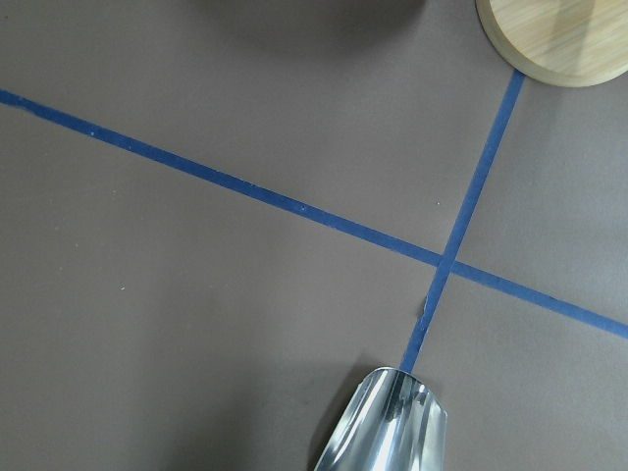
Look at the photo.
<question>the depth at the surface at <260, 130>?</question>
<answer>The distance between the lens and the surface at <260, 130> is 34.6 cm.</answer>
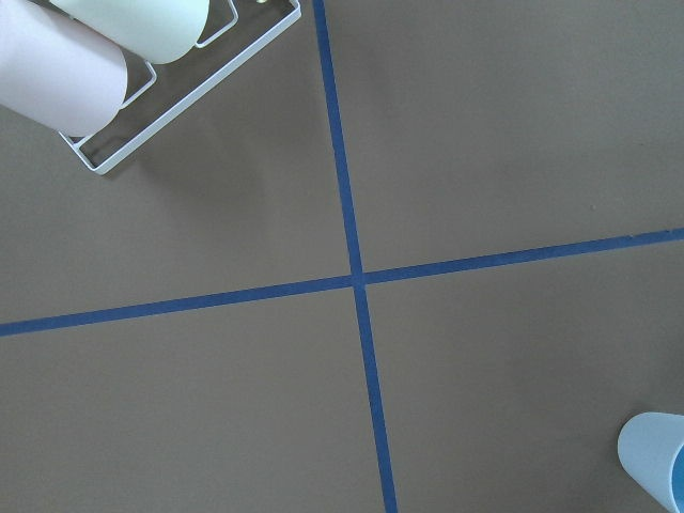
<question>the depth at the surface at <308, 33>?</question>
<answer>The distance between the lens and the surface at <308, 33> is 43.4 cm.</answer>
